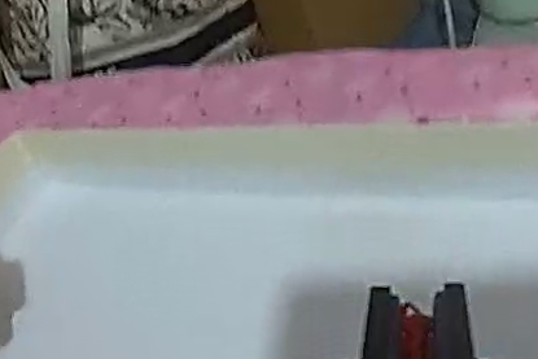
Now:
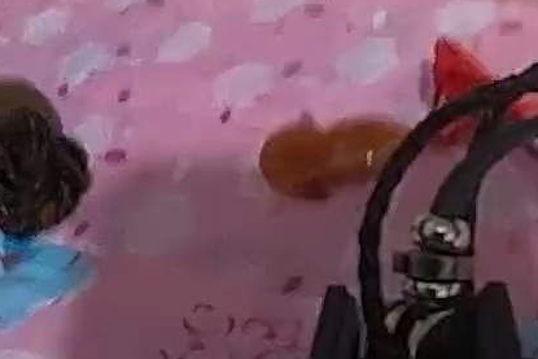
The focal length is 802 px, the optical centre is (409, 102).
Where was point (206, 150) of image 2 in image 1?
out of view
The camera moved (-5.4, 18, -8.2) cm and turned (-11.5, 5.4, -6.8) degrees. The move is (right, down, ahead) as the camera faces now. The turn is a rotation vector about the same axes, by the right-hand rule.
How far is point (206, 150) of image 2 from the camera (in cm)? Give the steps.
Match in image 1: out of view, so can't triangulate
Estimated depth ≈ 17.9 cm
